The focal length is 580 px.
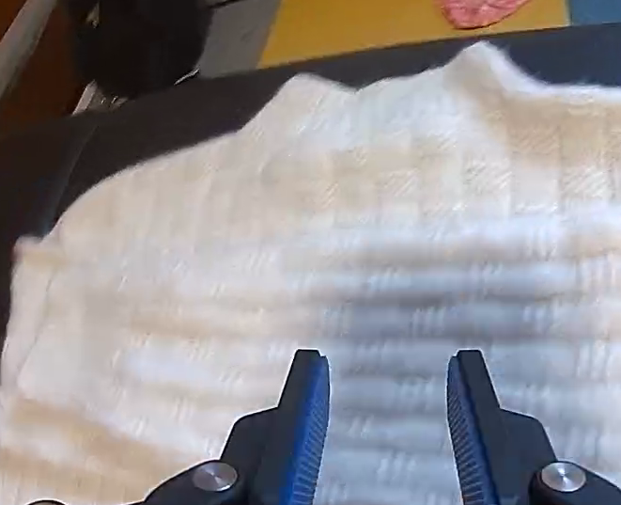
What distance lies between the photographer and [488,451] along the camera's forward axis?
0.083 m

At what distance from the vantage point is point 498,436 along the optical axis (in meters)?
0.087

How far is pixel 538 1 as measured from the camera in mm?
529

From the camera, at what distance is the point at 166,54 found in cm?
69.0

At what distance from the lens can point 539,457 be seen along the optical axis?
81 millimetres

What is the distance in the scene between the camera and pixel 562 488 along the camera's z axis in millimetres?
71

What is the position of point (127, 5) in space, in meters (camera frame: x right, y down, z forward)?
(-0.228, -0.288, 0.622)

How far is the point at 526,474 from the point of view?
7.8 cm

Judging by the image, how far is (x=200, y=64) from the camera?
760 millimetres

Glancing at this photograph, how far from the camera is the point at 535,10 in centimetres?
52.6
